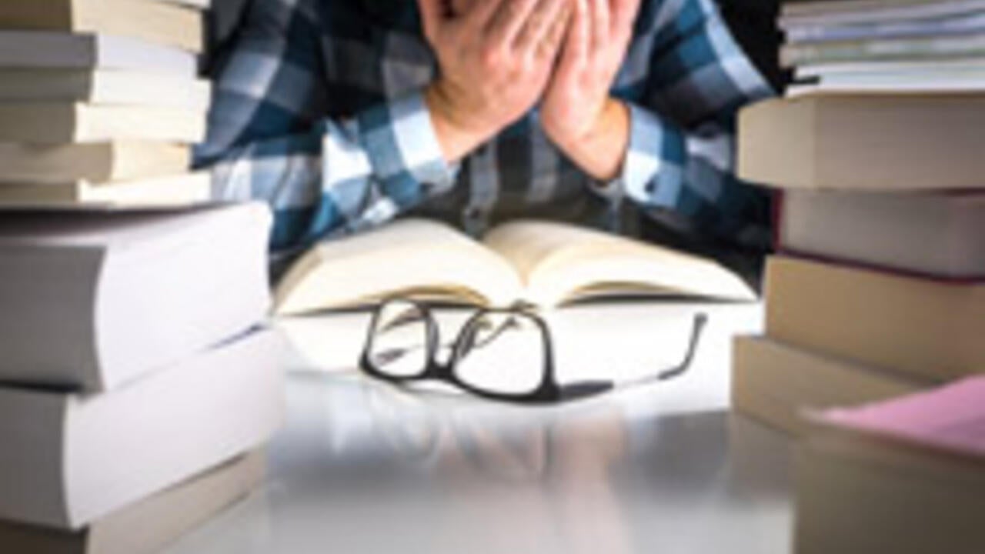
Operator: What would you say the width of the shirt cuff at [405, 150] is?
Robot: About 3.2 in
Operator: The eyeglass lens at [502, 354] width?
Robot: About 2.0 in
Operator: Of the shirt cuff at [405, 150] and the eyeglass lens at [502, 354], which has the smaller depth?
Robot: The eyeglass lens
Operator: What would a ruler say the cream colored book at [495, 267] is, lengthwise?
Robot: About 11.5 in
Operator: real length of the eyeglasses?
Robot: About 6.8 in
